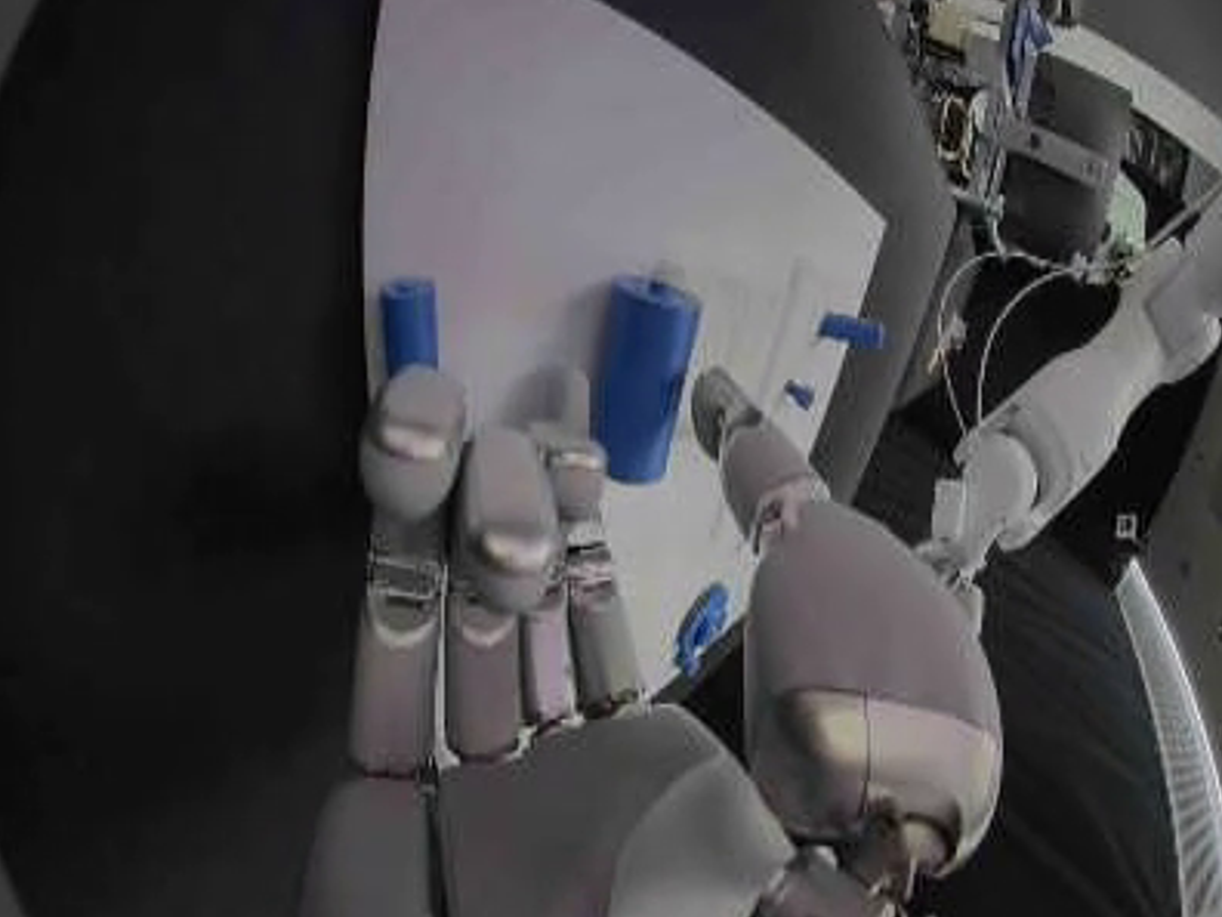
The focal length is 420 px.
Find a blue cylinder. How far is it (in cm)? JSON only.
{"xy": [652, 325], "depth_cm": 14.2}
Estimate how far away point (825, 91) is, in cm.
19.5
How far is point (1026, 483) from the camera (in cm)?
31.7
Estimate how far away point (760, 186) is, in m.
0.188
